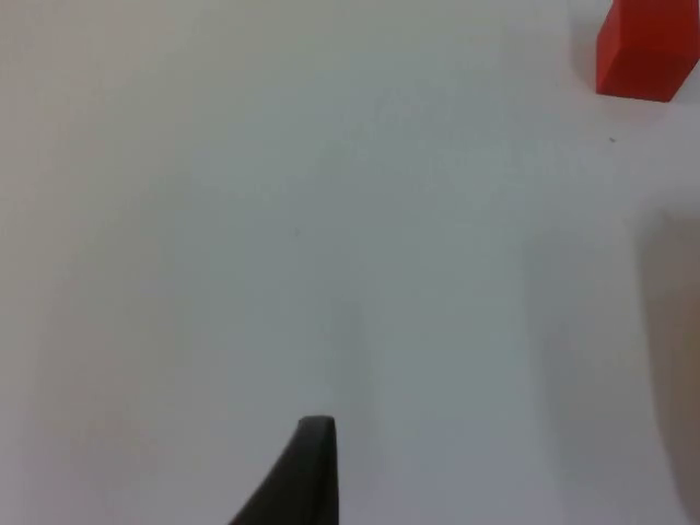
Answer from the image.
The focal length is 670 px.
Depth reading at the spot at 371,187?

Around 43.1 centimetres.

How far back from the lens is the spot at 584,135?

Around 44.3 centimetres.

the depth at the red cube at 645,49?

Around 41.2 centimetres.

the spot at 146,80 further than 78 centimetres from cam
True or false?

False.

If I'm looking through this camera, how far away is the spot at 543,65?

Around 46.6 centimetres.

